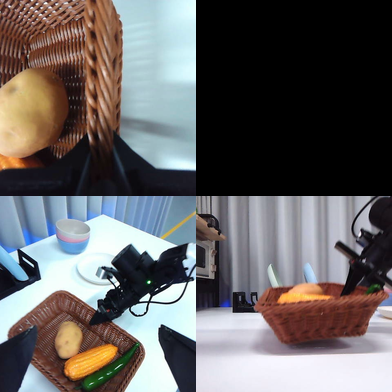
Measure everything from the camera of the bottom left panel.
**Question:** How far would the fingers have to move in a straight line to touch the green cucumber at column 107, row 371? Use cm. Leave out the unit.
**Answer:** 34.0

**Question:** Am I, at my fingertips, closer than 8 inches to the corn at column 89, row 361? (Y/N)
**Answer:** N

